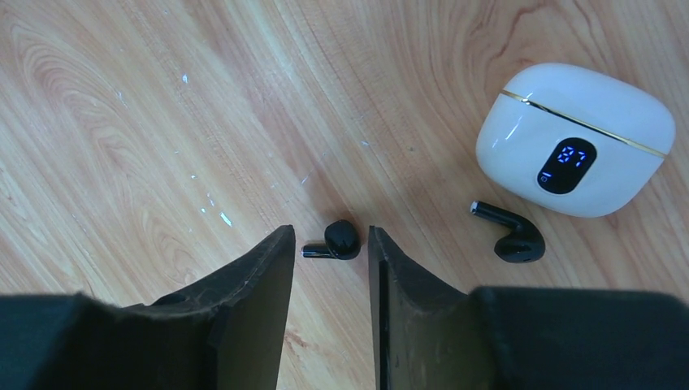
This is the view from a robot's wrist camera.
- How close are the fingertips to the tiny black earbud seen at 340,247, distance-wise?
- About 0.5 inches.
